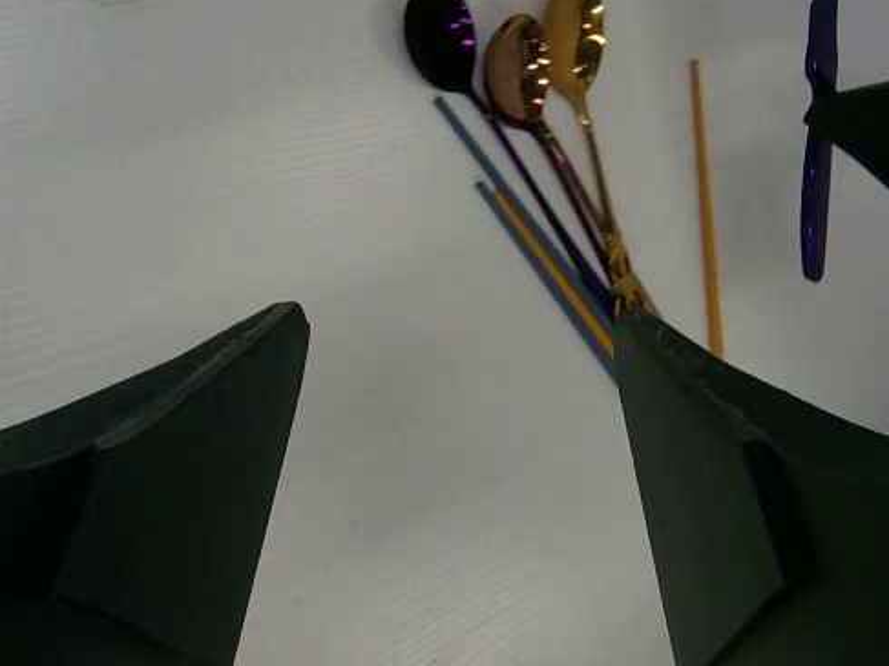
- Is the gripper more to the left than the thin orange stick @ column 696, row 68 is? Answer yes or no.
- Yes.
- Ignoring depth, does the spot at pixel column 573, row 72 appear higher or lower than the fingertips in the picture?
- Higher.
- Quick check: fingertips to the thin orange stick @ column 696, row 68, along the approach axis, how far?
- 264 mm.
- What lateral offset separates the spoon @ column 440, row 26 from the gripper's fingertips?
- Left by 16 mm.
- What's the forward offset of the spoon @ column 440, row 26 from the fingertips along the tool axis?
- 188 mm.
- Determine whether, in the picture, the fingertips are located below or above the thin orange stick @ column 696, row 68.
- Below.
